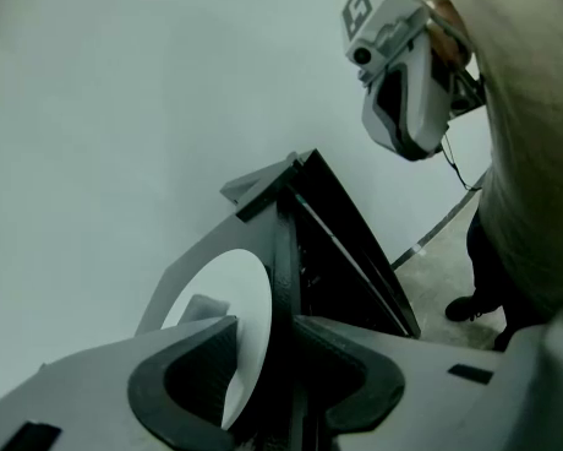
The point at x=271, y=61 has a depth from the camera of 44 centimeters.
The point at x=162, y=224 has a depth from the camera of 54 centimeters.
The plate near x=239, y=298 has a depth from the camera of 11 centimeters.
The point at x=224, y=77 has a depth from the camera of 43 centimeters.
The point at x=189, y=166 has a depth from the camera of 50 centimeters.
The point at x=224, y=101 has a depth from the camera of 46 centimeters.
